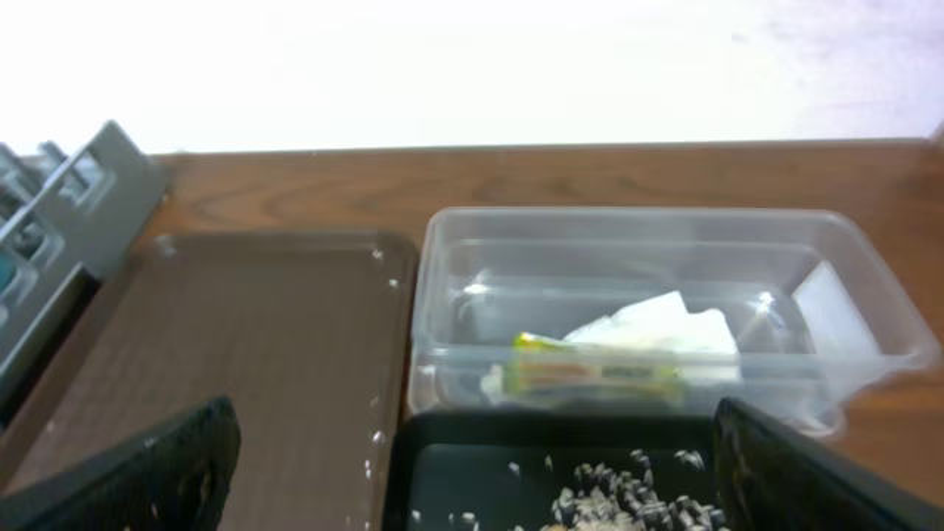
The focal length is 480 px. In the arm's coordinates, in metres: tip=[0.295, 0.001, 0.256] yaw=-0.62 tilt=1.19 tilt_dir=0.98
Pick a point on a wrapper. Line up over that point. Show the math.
Wrapper: at (590, 369)
Where the gripper would land: below the image
Offset right in the image ≈ 0.068 m
Offset up in the image ≈ 0.127 m
Image right, in the arm's axes = (cos(yaw), sin(yaw)) = (cos(-0.62), sin(-0.62)) = (0.814, -0.581)
Image up, in the arm's axes = (-sin(yaw), cos(yaw)) = (0.581, 0.814)
Move = offset right × image right + offset up × image up = 0.068 × (0.814, -0.581) + 0.127 × (0.581, 0.814) = (0.129, 0.064) m
Goal = tip + move = (0.295, 0.001) + (0.129, 0.064) = (0.424, 0.065) m
Distance to move = √(0.129² + 0.064²) = 0.144 m
Lined up before moving (within 0.02 m)? 0.144 ≥ 0.02, so no
